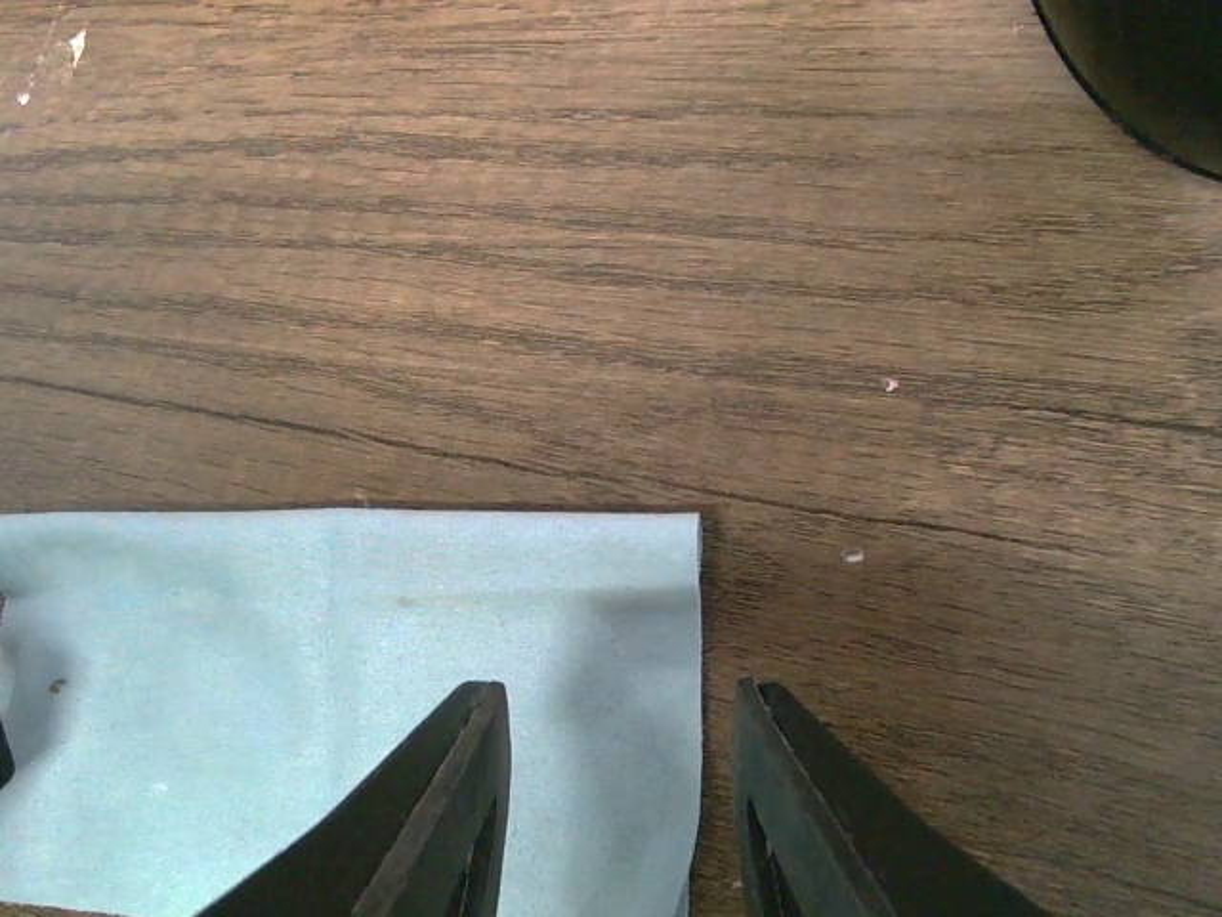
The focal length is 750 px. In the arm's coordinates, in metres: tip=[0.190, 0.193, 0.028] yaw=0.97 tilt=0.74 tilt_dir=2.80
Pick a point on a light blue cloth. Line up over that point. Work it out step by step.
Light blue cloth: at (243, 658)
Spot straight below the gripper: (647, 718)
Gap right in the picture ≈ -0.072 m
Gap up in the picture ≈ 0.009 m
Picture right, in the arm's axes = (cos(yaw), sin(yaw)) = (cos(0.97), sin(0.97)) = (0.565, 0.825)
Picture up, in the arm's axes = (-sin(yaw), cos(yaw)) = (-0.825, 0.565)
Move = gap right * picture right + gap up * picture up = -0.072 * (0.565, 0.825) + 0.009 * (-0.825, 0.565) = (-0.048, -0.054) m
Goal = tip + move = (0.190, 0.193) + (-0.048, -0.054) = (0.142, 0.139) m
Distance to move = sqrt((-0.048)^2 + (-0.054)^2) = 0.072 m
Already lined up (within 0.02 m)? 0.072 >= 0.02, so no
